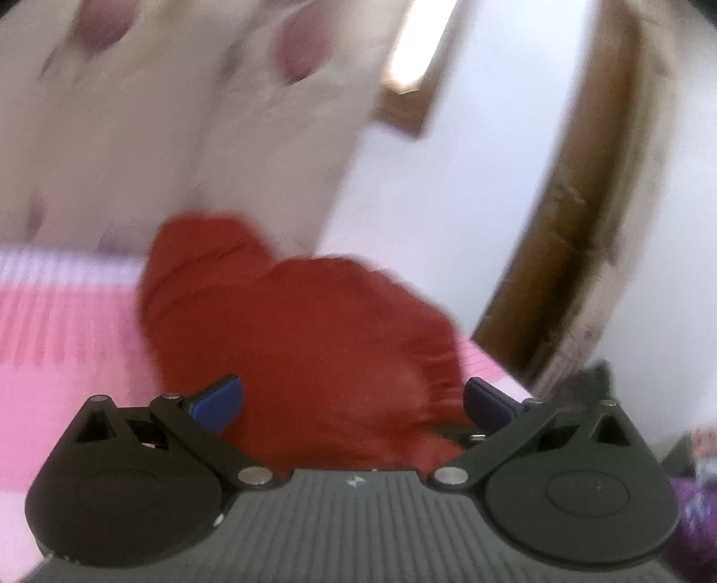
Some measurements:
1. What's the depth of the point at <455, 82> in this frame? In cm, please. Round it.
Estimated at 54 cm.
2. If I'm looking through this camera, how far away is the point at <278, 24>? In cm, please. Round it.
About 30 cm from the camera.
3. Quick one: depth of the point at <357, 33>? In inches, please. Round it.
Its depth is about 15 in.
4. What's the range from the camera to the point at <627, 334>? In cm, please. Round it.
It's 116 cm away.
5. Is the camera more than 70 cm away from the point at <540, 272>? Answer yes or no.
yes
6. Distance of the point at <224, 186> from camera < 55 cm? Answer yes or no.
yes
